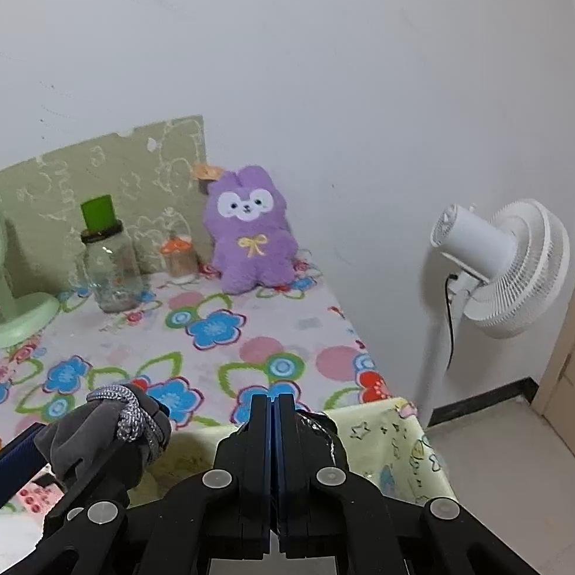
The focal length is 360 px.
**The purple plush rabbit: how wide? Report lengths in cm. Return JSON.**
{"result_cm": 11.7}

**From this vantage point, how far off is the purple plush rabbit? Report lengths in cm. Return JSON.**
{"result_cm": 54.7}

